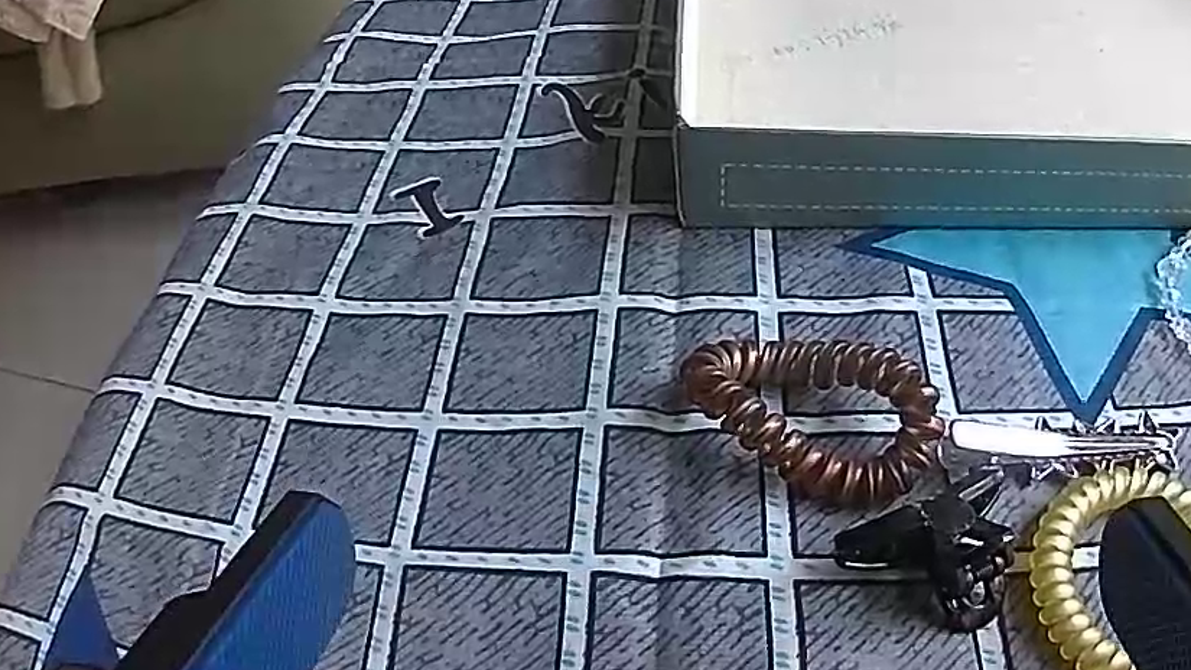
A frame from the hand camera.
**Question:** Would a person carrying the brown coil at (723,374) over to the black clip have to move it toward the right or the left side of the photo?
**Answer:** Right

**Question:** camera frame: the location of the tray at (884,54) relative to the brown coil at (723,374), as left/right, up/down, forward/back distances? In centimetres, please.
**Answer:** Right by 6.1 cm, up by 10.2 cm and forward by 13.1 cm

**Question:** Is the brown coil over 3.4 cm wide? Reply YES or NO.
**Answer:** YES

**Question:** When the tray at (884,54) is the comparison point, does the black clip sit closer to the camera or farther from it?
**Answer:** Closer

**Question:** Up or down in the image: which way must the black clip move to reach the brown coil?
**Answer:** Up

